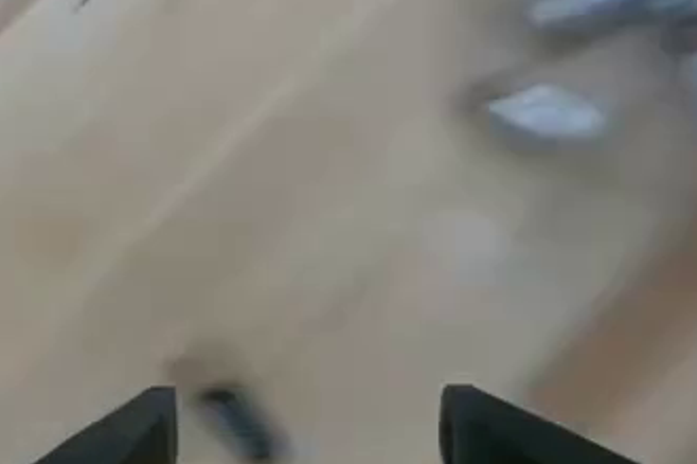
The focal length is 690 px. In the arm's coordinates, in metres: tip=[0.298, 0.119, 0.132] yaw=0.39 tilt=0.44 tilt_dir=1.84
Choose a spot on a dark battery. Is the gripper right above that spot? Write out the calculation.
Dark battery: at (236, 422)
Spot straight below the gripper: (265, 388)
Offset right in the image ≈ -0.011 m
Offset up in the image ≈ -0.013 m
Image right, in the arm's axes = (cos(yaw), sin(yaw)) = (cos(0.39), sin(0.39)) = (0.925, 0.380)
Image up, in the arm's axes = (-sin(yaw), cos(yaw)) = (-0.380, 0.925)
Move = offset right × image right + offset up × image up = -0.011 × (0.925, 0.380) + (-0.013) × (-0.380, 0.925) = (-0.005, -0.016) m
New position = tip + move = (0.298, 0.119) + (-0.005, -0.016) = (0.293, 0.103) m
Distance to move = √((-0.005)² + (-0.016)²) = 0.017 m
Lined up (within 0.02 m)? 0.017 < 0.02, so yes
